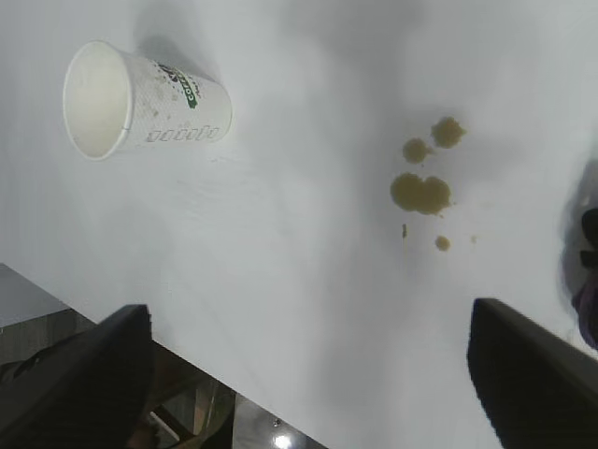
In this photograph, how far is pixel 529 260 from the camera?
296mm

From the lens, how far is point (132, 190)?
1.619 feet

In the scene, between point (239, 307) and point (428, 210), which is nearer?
point (428, 210)

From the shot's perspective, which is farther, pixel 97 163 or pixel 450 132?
pixel 97 163

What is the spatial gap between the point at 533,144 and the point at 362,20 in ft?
0.468

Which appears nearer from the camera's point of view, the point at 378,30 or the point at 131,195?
the point at 378,30

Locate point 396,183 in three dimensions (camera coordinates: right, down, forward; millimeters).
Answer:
(67, -22, 338)

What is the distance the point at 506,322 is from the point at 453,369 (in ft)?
0.808

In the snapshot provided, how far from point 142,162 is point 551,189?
368mm

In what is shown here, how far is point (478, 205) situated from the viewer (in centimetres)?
30.9

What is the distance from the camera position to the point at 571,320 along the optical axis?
0.288m

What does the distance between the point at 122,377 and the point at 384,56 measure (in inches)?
11.25

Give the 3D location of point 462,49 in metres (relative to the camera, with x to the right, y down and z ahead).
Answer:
(0.100, -0.104, 0.303)

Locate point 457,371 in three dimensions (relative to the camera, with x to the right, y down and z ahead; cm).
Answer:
(10.5, 10.7, 32.7)

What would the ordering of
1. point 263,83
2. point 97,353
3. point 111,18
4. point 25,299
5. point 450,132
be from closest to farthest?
point 97,353 → point 450,132 → point 263,83 → point 111,18 → point 25,299

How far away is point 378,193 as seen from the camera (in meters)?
0.346

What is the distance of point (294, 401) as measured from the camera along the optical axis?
15.74 inches

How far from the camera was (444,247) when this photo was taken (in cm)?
32.4

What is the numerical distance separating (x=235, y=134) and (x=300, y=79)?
0.079m

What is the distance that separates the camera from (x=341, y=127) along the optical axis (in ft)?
1.170

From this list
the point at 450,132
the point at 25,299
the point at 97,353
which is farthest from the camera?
the point at 25,299

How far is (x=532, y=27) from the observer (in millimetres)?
281

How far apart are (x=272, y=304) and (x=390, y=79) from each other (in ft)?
0.669
